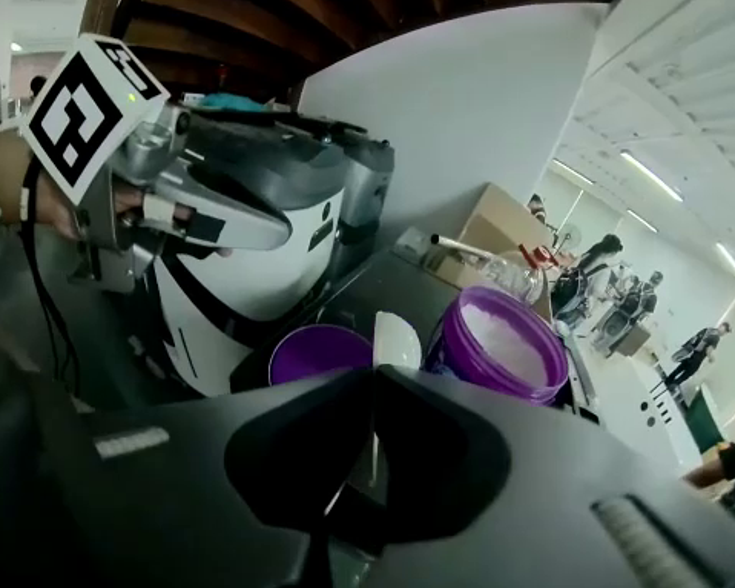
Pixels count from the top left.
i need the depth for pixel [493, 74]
Looks like 0.832 m.
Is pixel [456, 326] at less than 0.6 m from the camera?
yes
